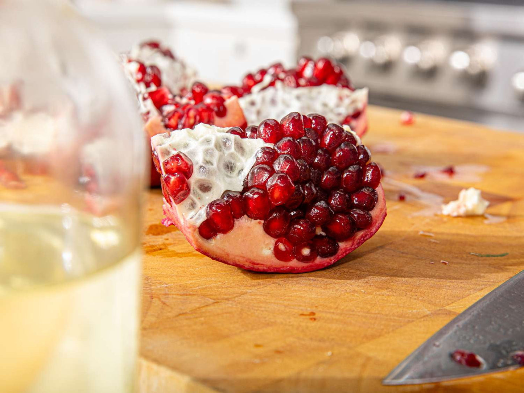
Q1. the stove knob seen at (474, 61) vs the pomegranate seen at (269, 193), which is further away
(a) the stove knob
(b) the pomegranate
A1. a

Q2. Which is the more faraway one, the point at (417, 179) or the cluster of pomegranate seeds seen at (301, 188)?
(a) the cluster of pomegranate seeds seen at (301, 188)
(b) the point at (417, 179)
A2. b

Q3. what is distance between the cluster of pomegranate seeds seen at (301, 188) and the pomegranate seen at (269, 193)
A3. 1.3 cm

